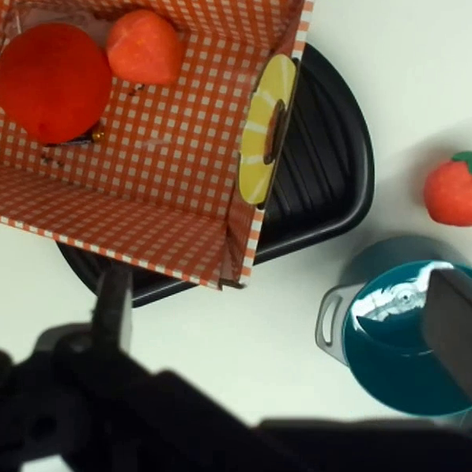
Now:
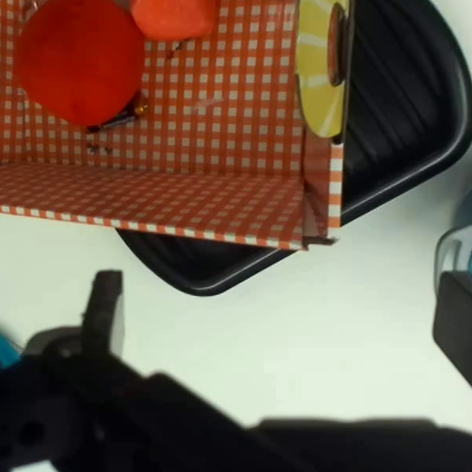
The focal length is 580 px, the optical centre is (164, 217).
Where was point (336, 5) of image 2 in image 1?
[279, 100]
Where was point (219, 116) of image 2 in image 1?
[165, 156]
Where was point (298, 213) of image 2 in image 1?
[219, 257]
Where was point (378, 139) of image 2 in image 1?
[293, 198]
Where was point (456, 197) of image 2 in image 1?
[346, 258]
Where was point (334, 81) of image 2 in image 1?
[267, 159]
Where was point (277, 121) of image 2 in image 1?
[213, 170]
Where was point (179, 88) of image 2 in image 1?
[134, 123]
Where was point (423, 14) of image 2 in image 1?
[345, 106]
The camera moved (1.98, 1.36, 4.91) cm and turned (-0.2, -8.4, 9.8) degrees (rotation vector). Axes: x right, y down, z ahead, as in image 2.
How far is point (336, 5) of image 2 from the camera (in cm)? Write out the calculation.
Match in image 1: (279, 100)
Lens distortion: small
Corrected for the turn = (279, 100) rotated by (0.2, 8.4, -9.8) degrees = (347, 67)
Disparity in y = 67 - 5 = 62 px
Pixels from centre = 67 - 217 = -150 px
Depth = (focal length * move down - pixels from centre * move ahead) / disparity = (580 * 1.36 - (-150) * 4.91) / 62 = (788.8 - (-736.5)) / 62 = 1525.3 / 62 = 24.6 cm
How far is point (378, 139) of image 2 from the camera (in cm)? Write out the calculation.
Match in image 1: (293, 198)
Lens distortion: small
Corrected for the turn = (293, 198) rotated by (0.2, 8.4, -9.8) degrees = (380, 165)
Disparity in y = 165 - 139 = 26 px
Pixels from centre = 165 - 217 = -52 px
Depth = (focal length * move down - pixels from centre * move ahead) / disparity = (580 * 1.36 - (-52) * 4.91) / 26 = (788.8 - (-255.32)) / 26 = 1044.12 / 26 = 40.2 cm
